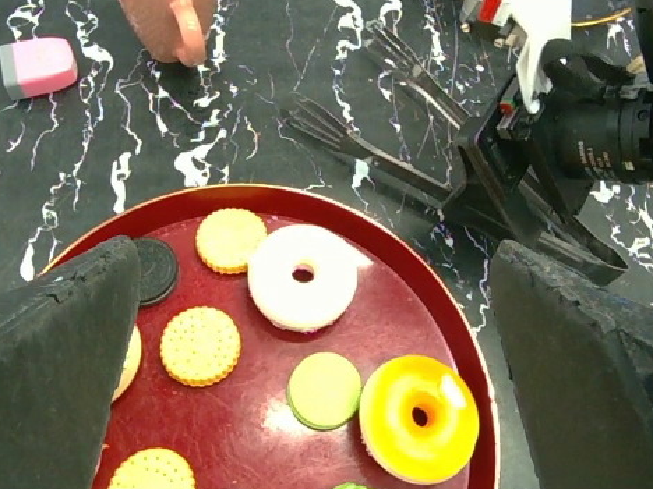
| left/right shift for the white donut at [302, 265] | left 1.1cm |
| forward reach from fingertips to the white donut at [302, 265] | 12.7cm |
| distance, fingertips to the round red tray at [228, 425] | 25.0cm |
